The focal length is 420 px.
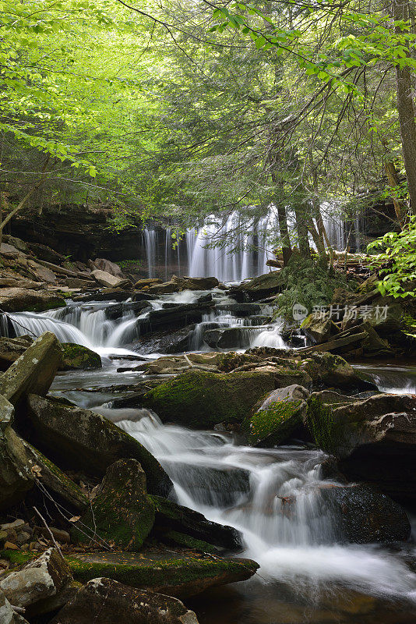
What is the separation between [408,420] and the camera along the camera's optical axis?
14.1 feet

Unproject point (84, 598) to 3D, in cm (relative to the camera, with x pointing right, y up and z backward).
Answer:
(-67, -155, -227)

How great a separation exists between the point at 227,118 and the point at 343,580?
35.7 ft

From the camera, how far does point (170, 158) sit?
12.9 m

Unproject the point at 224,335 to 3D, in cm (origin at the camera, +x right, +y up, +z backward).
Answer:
(48, -66, -1211)

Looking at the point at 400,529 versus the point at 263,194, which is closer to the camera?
the point at 400,529

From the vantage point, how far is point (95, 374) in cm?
945

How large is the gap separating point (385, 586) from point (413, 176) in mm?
5323

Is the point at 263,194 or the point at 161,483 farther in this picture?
the point at 263,194

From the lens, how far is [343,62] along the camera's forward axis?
12.2ft

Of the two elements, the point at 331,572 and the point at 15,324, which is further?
the point at 15,324

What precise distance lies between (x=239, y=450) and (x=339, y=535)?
168cm

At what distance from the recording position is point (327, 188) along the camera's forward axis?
11688mm

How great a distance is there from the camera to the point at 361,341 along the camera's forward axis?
10.8 meters

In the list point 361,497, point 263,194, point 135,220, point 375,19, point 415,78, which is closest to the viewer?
point 375,19

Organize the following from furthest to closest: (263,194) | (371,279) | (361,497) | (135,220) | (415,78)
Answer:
(135,220) > (371,279) > (263,194) > (415,78) > (361,497)

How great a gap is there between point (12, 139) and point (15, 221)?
342 inches

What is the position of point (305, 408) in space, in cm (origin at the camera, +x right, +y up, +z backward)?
(132, -130, -567)

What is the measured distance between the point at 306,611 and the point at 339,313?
9.40m

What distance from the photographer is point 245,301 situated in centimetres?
1703

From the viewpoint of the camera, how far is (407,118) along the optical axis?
616 cm

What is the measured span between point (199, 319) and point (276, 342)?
3.52m

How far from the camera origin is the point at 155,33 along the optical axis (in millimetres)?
14133
